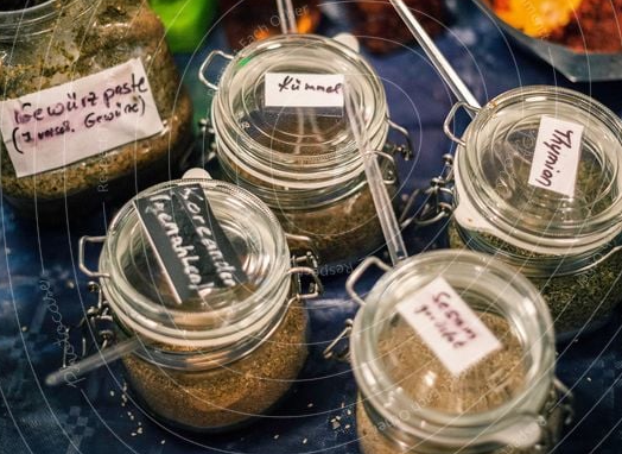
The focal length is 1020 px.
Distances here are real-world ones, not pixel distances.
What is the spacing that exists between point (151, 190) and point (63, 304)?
16cm

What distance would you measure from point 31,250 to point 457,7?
40 centimetres

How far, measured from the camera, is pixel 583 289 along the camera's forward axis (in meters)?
0.66

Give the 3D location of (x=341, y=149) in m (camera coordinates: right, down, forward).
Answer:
(0.02, -0.05, 0.67)

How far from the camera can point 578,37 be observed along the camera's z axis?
0.78 meters

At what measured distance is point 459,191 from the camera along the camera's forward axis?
651 millimetres

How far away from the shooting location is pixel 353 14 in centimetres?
86

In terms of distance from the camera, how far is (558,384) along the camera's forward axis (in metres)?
0.59

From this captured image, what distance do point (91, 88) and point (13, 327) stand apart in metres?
0.19

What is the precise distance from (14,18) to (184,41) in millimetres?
198

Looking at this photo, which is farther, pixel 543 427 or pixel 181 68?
pixel 181 68

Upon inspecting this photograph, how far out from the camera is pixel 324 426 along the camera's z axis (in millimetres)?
701

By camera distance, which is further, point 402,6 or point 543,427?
point 402,6

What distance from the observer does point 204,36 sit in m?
0.85

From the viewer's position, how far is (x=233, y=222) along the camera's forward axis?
65 centimetres

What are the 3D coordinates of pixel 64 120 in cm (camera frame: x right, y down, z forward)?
(-17, -7, 72)

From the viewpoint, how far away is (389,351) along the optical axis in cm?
60

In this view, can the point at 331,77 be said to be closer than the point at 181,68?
Yes

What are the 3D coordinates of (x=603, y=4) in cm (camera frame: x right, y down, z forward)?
(23, -17, 78)

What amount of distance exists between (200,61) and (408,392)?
0.38 metres

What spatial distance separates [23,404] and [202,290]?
7.7 inches
